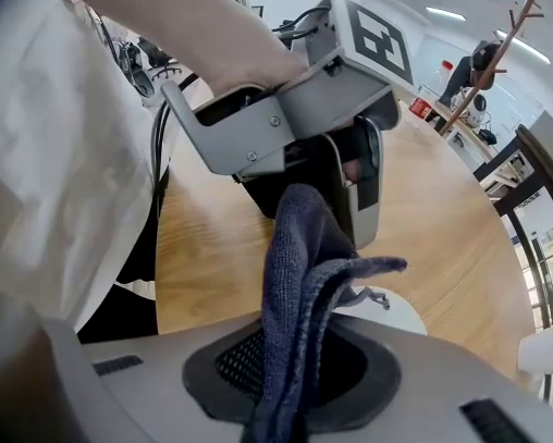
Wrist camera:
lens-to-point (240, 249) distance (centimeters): 15.6
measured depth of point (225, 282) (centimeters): 14.0
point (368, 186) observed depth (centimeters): 10.1
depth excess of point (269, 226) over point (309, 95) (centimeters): 10.2
